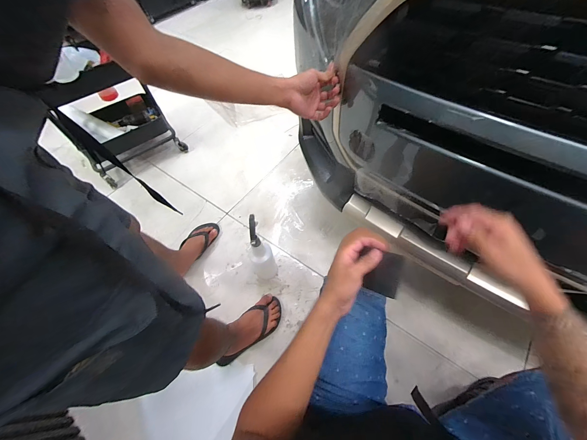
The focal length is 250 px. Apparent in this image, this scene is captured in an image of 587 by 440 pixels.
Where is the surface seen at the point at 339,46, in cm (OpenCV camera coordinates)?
(9.5, -35.6, 52.2)

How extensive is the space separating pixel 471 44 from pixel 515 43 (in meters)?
0.05

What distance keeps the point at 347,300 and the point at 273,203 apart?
0.93m

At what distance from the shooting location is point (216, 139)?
1.61 metres

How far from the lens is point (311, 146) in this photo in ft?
3.07

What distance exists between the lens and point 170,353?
1.069 feet

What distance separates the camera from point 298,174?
1.35 meters

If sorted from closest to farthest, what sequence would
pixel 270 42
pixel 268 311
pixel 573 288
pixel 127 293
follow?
pixel 127 293
pixel 573 288
pixel 268 311
pixel 270 42

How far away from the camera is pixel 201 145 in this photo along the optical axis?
1.57 metres

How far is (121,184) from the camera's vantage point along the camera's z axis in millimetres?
1483

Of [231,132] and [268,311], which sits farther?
[231,132]

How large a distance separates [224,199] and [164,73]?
3.011 feet

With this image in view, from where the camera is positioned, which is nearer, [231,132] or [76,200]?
[76,200]

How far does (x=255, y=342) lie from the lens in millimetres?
889

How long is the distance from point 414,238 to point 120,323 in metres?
0.72

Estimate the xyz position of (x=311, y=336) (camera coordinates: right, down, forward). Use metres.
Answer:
(0.026, 0.168, 0.366)

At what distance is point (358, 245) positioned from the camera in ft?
1.32

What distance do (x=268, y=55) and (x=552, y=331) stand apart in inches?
90.78

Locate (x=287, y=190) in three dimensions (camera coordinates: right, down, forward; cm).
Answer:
(-3.3, -15.0, 130.2)

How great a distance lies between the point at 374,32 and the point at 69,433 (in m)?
1.31

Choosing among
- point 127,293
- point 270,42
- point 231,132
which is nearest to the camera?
point 127,293

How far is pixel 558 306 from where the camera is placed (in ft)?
0.97

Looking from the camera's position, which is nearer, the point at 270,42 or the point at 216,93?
the point at 216,93
